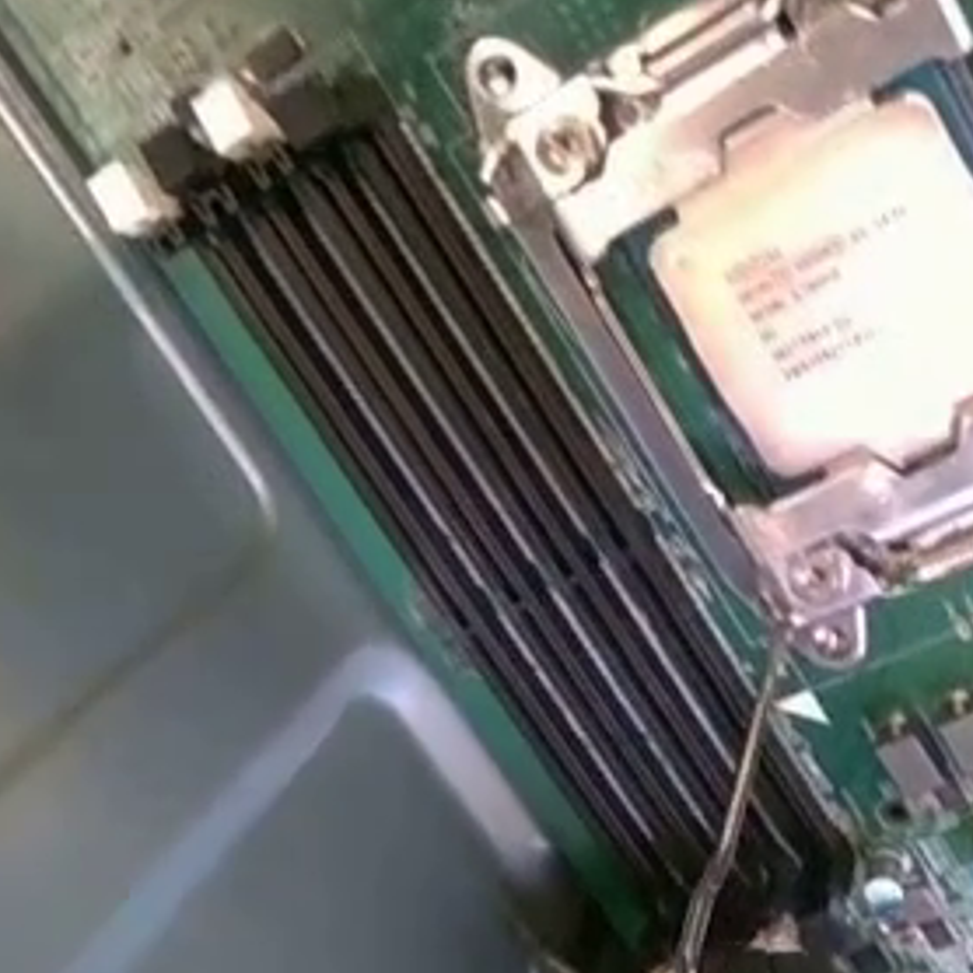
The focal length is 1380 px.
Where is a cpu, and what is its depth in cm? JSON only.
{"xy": [852, 306], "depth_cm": 18.2}
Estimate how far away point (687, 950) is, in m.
0.230
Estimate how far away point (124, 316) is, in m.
0.204
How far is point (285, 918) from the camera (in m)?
0.184
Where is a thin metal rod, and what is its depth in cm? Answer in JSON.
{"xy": [736, 813], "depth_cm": 22.2}
